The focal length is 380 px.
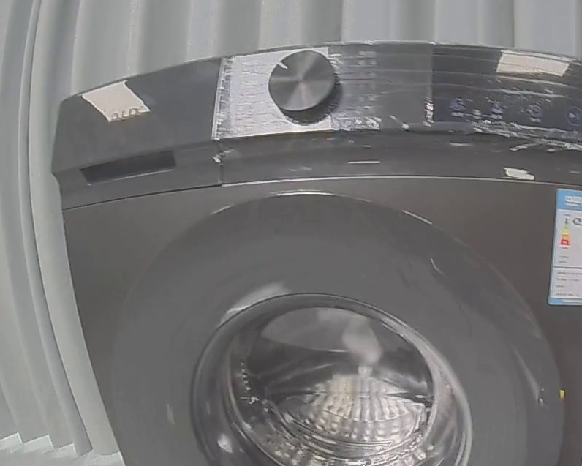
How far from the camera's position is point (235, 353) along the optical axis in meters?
0.425

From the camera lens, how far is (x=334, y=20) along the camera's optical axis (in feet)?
2.943

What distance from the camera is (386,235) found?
0.302 meters

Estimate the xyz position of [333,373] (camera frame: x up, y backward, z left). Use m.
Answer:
(-0.160, -0.424, -0.043)

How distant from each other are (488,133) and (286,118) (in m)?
0.174

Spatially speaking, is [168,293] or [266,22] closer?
[168,293]

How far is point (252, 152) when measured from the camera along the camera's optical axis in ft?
1.202

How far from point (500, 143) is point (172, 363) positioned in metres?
0.377

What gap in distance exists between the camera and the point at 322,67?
0.338 meters

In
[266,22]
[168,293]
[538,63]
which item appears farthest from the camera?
[266,22]

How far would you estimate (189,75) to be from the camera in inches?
15.37

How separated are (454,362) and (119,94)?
43.2 cm

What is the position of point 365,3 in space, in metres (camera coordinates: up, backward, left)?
(0.544, -0.865, -0.134)

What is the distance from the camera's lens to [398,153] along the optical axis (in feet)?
1.076

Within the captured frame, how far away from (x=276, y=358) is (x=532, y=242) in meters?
0.313

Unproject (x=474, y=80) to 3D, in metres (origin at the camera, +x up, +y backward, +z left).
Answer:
(0.142, -0.309, -0.147)

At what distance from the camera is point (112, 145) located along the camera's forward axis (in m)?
0.408

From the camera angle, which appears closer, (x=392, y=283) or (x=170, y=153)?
(x=392, y=283)

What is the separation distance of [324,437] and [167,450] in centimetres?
19.8

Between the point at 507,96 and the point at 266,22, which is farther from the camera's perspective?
the point at 266,22

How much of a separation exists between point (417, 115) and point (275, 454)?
0.454 m

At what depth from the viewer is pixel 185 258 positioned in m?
0.365

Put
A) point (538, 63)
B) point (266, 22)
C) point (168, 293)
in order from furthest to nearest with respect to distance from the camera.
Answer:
point (266, 22) > point (168, 293) > point (538, 63)
